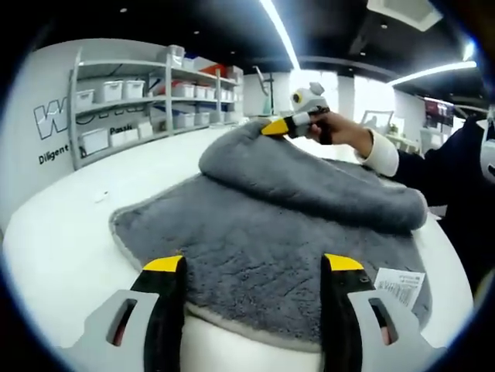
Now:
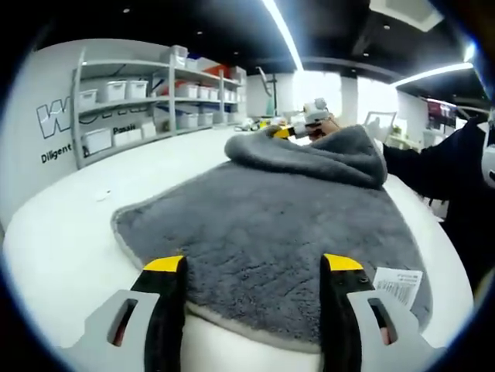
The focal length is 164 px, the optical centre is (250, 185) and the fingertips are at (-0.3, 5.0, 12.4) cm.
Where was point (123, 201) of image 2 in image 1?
[121, 202]
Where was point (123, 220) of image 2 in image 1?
[121, 221]
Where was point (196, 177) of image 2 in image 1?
[193, 176]
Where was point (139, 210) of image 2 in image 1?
[137, 211]
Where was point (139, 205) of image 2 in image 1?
[137, 206]
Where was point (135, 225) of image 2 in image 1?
[133, 226]
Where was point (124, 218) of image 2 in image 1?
[122, 219]
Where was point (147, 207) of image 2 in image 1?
[145, 208]
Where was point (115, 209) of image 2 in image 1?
[113, 210]
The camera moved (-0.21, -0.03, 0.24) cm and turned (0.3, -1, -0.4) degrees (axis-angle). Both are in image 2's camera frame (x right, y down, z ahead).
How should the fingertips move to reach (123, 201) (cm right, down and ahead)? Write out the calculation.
Same point in image 1: (121, 202)
Lens distortion: too large to triangulate
Depth by eye ~ 20.7 cm
Right of the camera ~ -20.6 cm
Down from the camera ~ 2.7 cm
Offset = (right, down, depth) - fingertips = (-20.6, 2.7, 20.7) - (-0.3, 5.0, 12.4) = (-20.3, -2.3, 8.3) cm
Is that point where the fingertips would close? no
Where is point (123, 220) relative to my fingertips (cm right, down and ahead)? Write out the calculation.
Same point in image 1: (121, 221)
Lens distortion: too large to triangulate
Depth by eye ~ 14.4 cm
Right of the camera ~ -14.5 cm
Down from the camera ~ 4.0 cm
Offset = (right, down, depth) - fingertips = (-14.5, 4.0, 14.4) - (-0.3, 5.0, 12.4) = (-14.2, -1.0, 2.0) cm
Is that point where the fingertips would close? no
